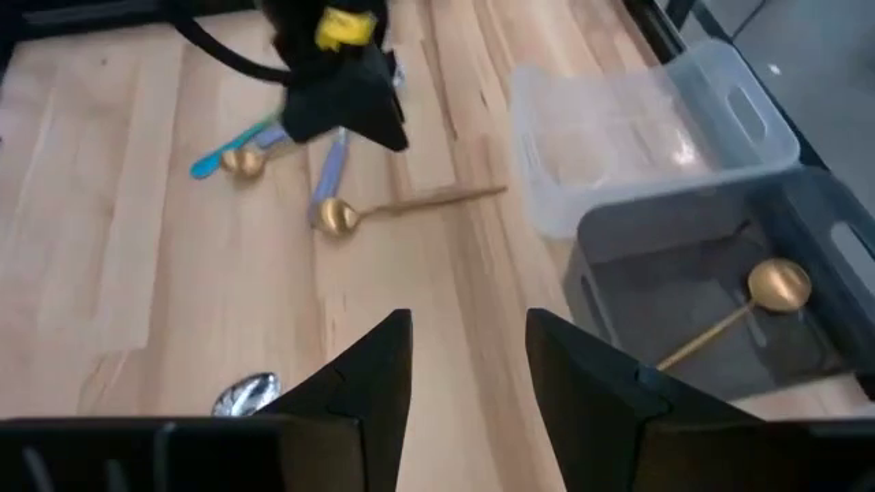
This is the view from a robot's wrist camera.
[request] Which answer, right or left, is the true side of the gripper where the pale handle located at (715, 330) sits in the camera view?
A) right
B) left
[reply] A) right
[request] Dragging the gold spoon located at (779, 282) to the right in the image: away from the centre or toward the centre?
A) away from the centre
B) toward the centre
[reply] A) away from the centre
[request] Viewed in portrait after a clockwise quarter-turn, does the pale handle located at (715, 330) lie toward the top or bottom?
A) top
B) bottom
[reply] B) bottom
